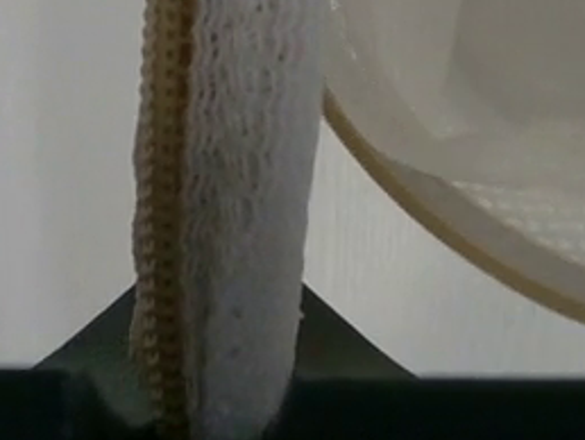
How far into the scene is point 157,316, counting from the camera?
A) 0.076 m
B) 0.038 m
C) 0.009 m
D) 0.019 m
-> A
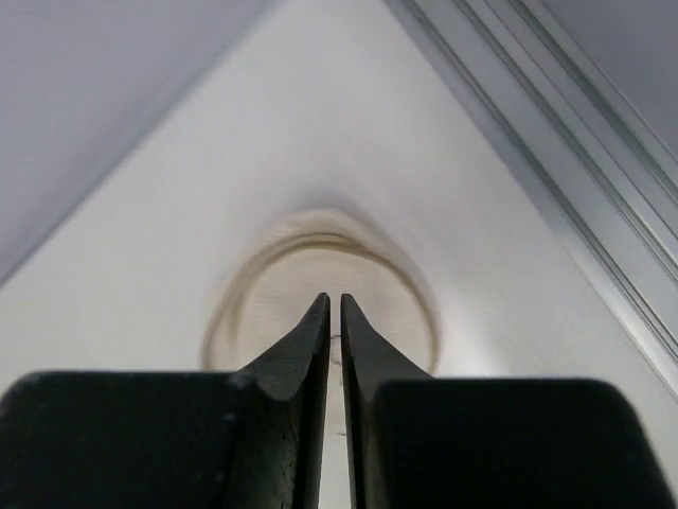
How far into the scene is point 368,18, counting from the camera?
A) 1.399 m
B) 0.174 m
C) 0.698 m
D) 0.349 m
-> D
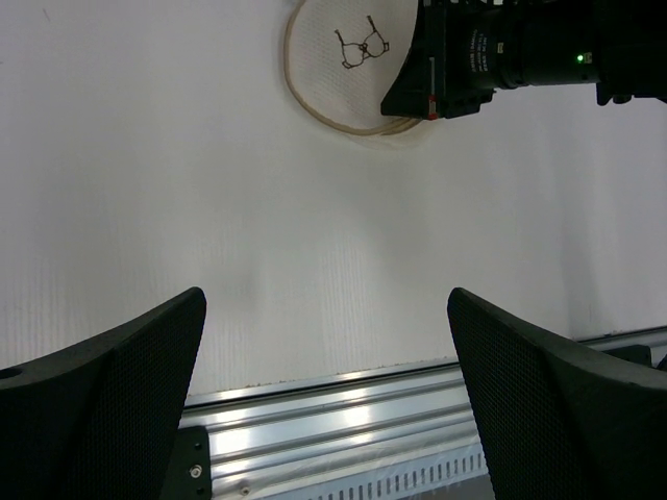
How far into the scene is point 349,361, counting from the camera?
A) 0.908 m
B) 0.094 m
C) 0.201 m
D) 0.427 m
-> D
